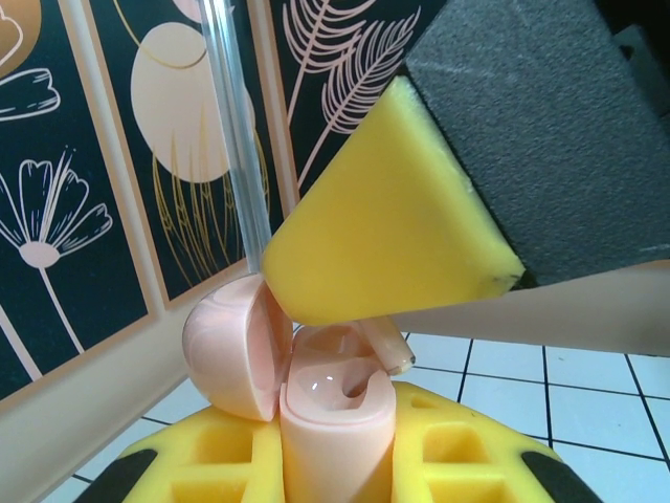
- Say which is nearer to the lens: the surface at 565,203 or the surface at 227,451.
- The surface at 565,203.
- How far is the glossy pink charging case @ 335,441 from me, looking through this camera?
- 6.9 cm.
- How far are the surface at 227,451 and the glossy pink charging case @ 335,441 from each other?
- 2.4 cm.
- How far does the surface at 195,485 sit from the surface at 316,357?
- 3.2 cm.
